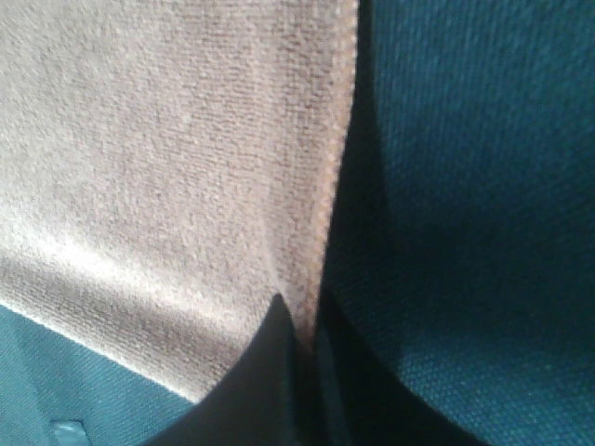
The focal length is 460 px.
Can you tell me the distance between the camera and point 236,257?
0.129 m

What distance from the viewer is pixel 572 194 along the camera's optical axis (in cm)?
8.5

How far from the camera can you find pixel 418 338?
0.360 ft

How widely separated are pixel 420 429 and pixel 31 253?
160mm

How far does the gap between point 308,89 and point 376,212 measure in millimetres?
32

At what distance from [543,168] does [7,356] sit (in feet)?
0.831

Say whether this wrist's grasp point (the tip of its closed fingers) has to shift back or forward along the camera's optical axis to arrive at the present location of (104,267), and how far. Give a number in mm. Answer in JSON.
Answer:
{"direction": "forward", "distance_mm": 36}

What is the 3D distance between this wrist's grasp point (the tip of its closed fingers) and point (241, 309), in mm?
20

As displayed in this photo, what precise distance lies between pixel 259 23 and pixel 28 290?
13.7 centimetres

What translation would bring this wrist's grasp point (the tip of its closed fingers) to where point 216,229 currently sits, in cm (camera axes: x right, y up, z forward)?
(-2.3, 2.5, 1.0)

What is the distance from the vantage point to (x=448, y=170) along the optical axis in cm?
9.4

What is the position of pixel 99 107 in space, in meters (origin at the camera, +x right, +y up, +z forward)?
(-0.058, 0.029, 0.138)

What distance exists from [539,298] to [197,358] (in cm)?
9.8

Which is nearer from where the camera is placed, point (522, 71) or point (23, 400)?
point (522, 71)

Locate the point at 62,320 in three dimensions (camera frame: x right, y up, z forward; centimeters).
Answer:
(-8.5, -4.1, 17.0)

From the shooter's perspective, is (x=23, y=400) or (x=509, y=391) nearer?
(x=509, y=391)

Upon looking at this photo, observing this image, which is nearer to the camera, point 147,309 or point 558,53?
point 558,53

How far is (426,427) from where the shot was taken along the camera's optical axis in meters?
0.063

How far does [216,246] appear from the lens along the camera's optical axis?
13.1 centimetres

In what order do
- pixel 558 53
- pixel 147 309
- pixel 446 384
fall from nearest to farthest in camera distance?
pixel 558 53, pixel 446 384, pixel 147 309

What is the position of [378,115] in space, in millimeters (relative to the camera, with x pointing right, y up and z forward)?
(17, 19, 97)

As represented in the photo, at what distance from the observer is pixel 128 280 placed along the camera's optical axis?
0.499 ft

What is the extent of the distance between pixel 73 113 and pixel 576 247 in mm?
137

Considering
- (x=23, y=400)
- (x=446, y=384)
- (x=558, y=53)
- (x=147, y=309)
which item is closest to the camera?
(x=558, y=53)

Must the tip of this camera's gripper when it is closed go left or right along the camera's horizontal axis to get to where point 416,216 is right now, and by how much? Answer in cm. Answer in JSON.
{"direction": "right", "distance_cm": 2.5}

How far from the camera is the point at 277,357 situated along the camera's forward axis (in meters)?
0.085

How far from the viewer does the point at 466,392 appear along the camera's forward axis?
0.355 ft
